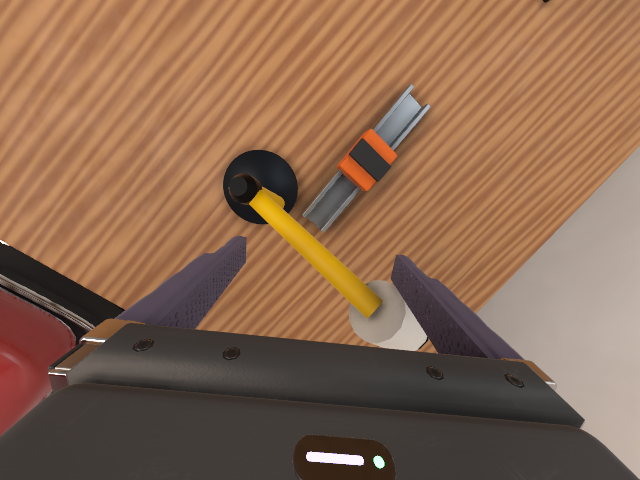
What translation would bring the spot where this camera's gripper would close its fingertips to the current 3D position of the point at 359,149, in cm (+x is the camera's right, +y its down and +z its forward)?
(5.7, -14.8, 13.8)

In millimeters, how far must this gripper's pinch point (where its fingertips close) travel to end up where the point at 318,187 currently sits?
225

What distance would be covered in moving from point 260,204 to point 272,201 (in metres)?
0.01

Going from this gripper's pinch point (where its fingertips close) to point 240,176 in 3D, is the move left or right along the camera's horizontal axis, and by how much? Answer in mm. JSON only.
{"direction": "left", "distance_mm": 82}

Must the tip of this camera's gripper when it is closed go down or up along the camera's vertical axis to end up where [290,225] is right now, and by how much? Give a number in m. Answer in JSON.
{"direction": "up", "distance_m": 0.031}

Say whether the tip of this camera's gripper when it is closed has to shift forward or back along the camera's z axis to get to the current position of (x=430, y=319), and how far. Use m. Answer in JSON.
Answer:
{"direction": "back", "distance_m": 0.069}

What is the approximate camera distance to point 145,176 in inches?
14.51

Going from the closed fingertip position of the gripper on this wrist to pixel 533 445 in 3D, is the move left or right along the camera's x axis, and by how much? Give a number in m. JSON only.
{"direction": "right", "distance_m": 0.046}

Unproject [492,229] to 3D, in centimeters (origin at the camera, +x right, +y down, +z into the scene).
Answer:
(34.1, -2.1, 46.9)

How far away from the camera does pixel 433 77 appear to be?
0.39 m

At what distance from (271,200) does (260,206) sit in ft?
0.04

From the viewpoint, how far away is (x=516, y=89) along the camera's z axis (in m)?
0.41

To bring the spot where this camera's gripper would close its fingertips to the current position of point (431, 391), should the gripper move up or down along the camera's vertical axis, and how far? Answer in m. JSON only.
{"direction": "down", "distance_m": 0.024}

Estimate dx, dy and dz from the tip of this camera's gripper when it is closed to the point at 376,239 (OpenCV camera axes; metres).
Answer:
(0.105, -0.017, 0.235)

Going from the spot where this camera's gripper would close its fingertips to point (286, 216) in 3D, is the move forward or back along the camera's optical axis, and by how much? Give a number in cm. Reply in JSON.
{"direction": "forward", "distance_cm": 3.6}

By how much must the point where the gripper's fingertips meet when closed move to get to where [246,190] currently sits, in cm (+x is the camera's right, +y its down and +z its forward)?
(-7.6, -6.7, 3.5)

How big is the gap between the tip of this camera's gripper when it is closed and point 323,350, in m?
0.14

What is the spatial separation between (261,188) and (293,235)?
0.07 meters

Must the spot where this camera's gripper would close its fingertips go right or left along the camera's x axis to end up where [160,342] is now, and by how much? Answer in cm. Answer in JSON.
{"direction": "left", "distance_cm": 4.6}

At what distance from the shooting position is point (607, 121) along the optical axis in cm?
44.6
